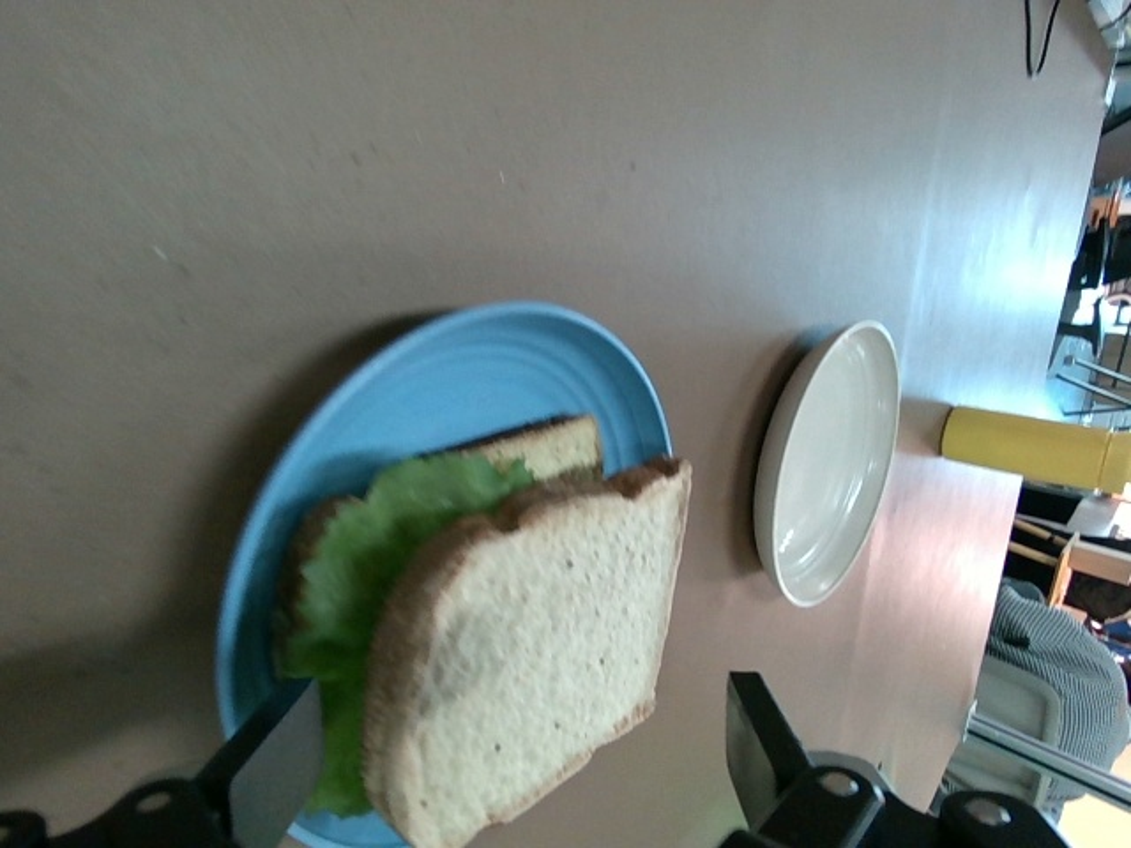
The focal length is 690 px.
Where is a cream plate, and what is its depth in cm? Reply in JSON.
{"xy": [831, 440], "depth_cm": 49.5}
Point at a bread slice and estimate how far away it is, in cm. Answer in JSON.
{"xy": [516, 652], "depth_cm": 20.6}
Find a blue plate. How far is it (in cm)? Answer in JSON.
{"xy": [488, 370], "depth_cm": 24.3}
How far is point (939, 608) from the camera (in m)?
0.920
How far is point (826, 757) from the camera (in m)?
0.671
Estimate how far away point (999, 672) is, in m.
1.734
